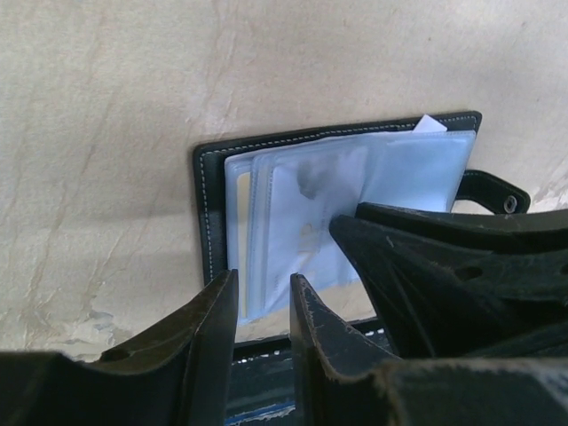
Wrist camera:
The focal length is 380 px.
> For the strap @ 485,190, what's the left/right correction for the gripper in millimeters? Use signs: + is right.
+135
> How far should I advance the hand so its fingertips are level with the strap @ 485,190 in millimeters?
90
